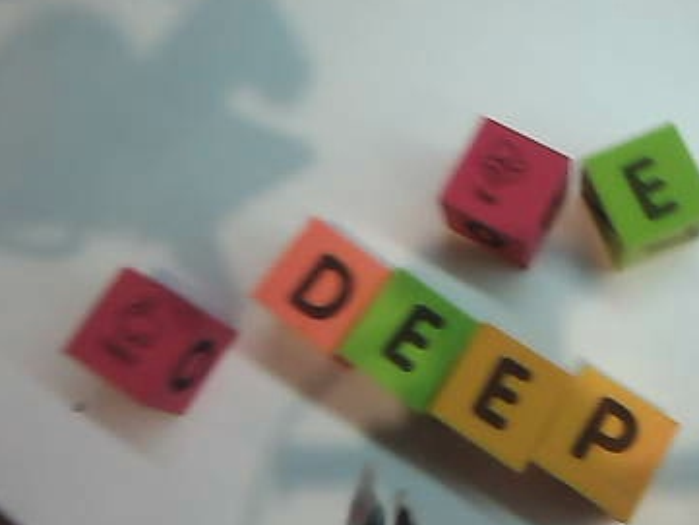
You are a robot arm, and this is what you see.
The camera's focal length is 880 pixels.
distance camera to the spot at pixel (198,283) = 50.1 cm
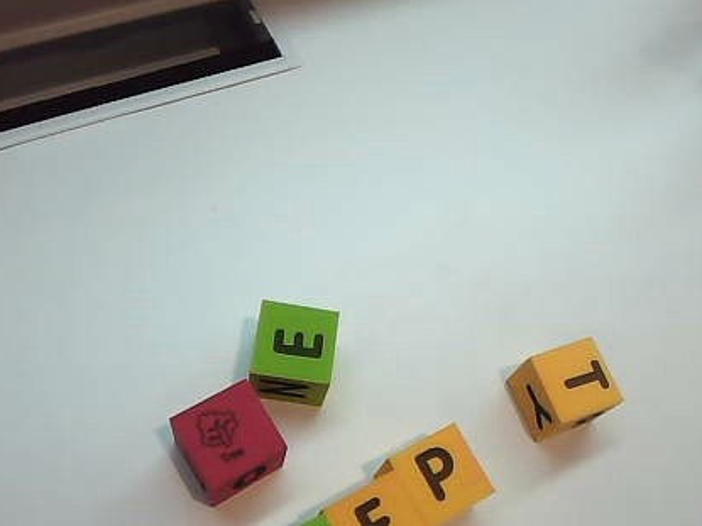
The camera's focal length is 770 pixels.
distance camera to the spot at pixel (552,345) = 57.0 cm
